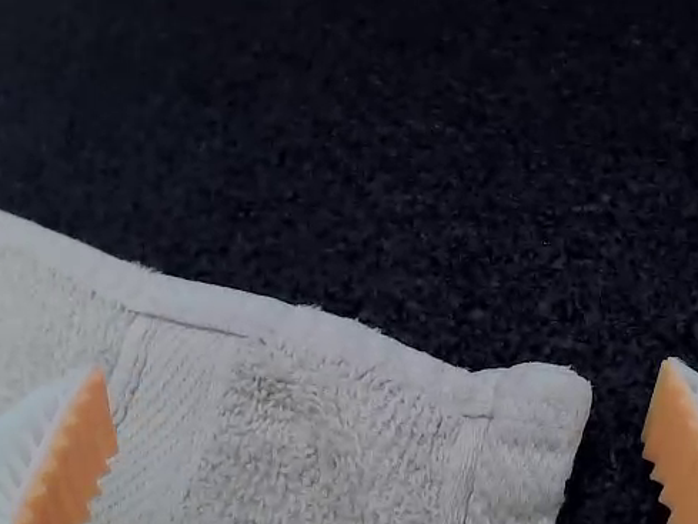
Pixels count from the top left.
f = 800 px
[request] Figure out whether the point at (476, 109) or the towel at pixel (329, 431) is nearer the camera.
[reply] The towel at pixel (329, 431)
[request] between the point at (394, 463) and the point at (464, 190) which is further from camera
[reply] The point at (464, 190)
[request] Let me know the depth of the point at (87, 40). (in mm) Roughly is fine.
[reply] Approximately 208 millimetres
[request] Compared with the point at (518, 356), is the point at (693, 520) farther from the camera? (yes/no)
[reply] No
[request] How far from the camera would you say the point at (520, 167) is? (in mm) Roughly is fine.
[reply] Approximately 143 millimetres
[request] How much is the distance from the towel at pixel (329, 431) to the point at (520, 167)? (in mm) Roughly is fine.
[reply] Approximately 60 millimetres
